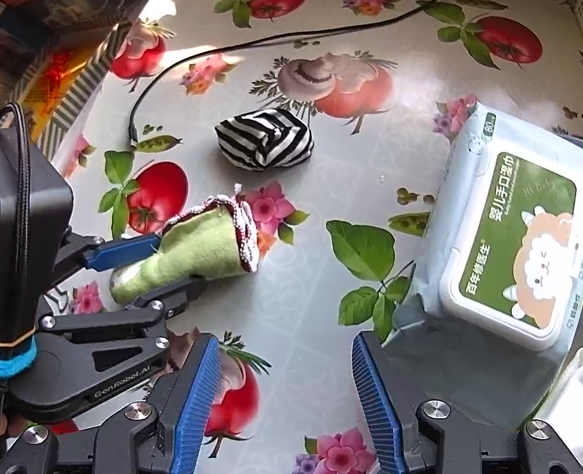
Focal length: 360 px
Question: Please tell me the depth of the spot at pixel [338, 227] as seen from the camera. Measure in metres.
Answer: 0.237 metres, roughly.

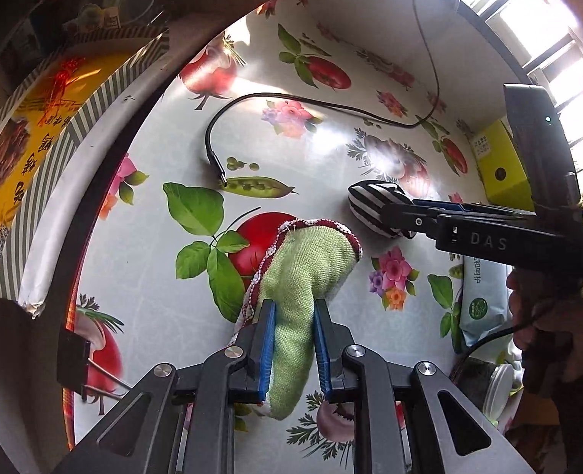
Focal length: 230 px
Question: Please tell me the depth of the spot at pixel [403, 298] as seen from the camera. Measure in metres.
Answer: 0.187 metres, roughly.

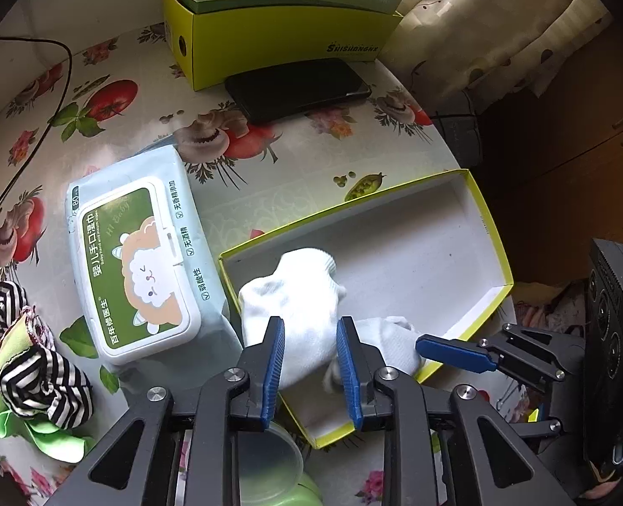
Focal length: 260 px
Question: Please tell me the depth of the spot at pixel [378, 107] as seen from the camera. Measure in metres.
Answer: 0.281 metres, roughly.

